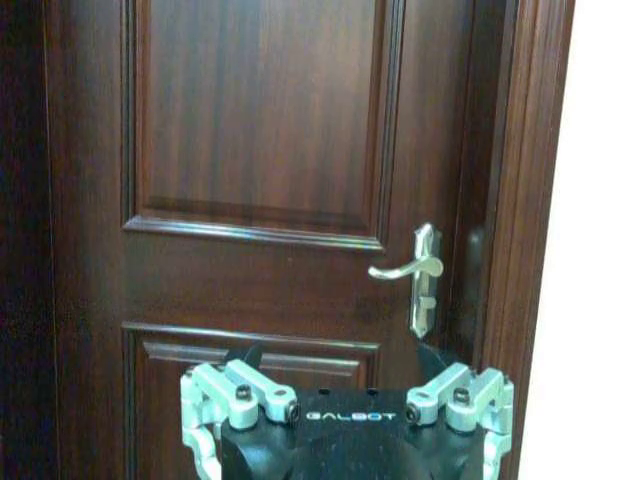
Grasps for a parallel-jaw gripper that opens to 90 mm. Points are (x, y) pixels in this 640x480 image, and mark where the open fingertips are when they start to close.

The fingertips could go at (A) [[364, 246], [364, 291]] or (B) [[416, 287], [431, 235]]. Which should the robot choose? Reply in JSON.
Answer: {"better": "B", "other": "off_balance"}

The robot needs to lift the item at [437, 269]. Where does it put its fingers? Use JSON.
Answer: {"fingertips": [[400, 252], [401, 279]]}

